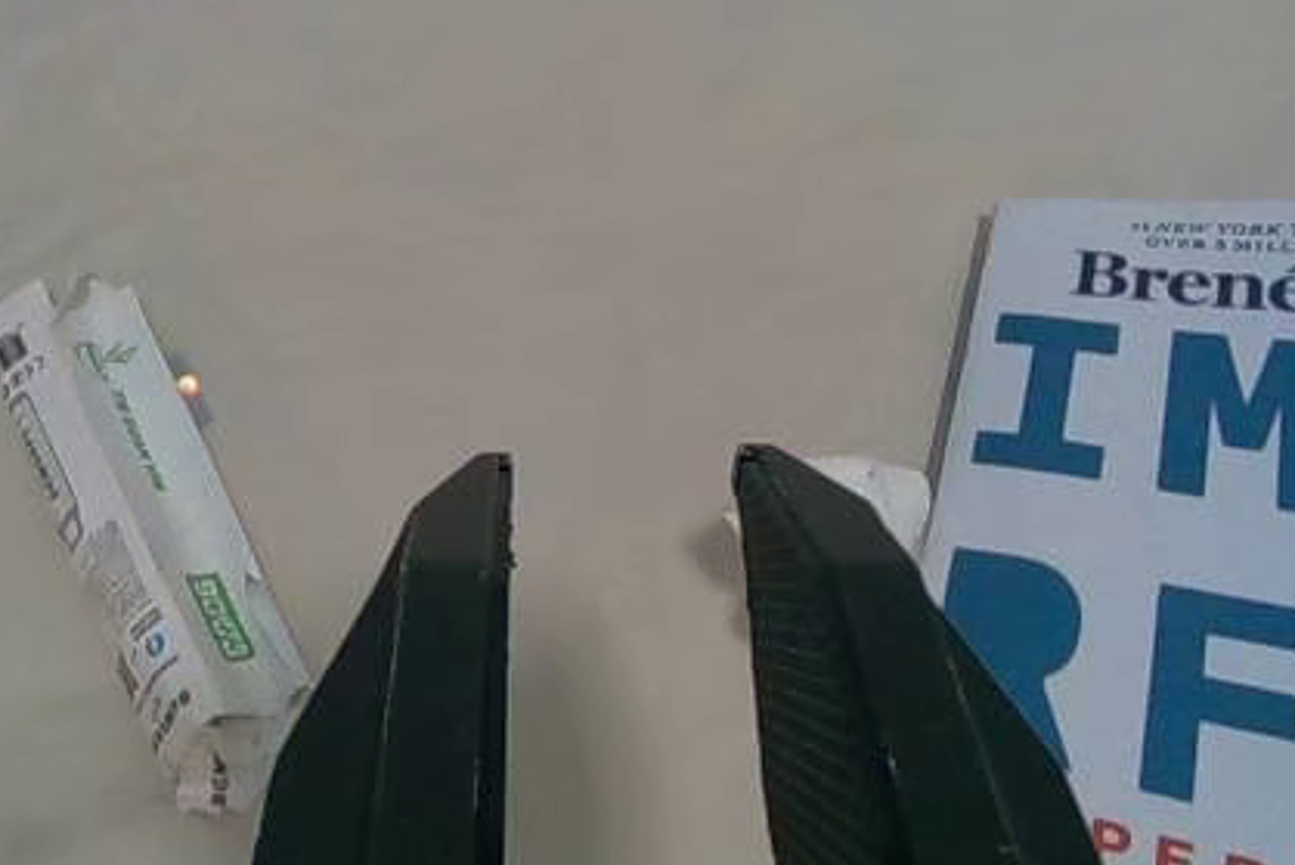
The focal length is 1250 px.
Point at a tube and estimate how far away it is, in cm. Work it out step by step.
Pixel: (140, 528)
Opposite edges: (80, 570), (234, 504)
Span in the image = √((234 − 80)² + (570 − 504)²) = 168 px
Actual span ≈ 3.7 cm
Distance from the camera = focal length × actual span ÷ span in the image = 1250 × 3.7 ÷ 168 = 27.5 cm
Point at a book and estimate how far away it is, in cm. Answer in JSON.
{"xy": [1206, 627], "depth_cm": 22.2}
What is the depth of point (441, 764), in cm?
7.1
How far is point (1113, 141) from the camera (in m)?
0.300
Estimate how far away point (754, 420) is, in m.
0.279
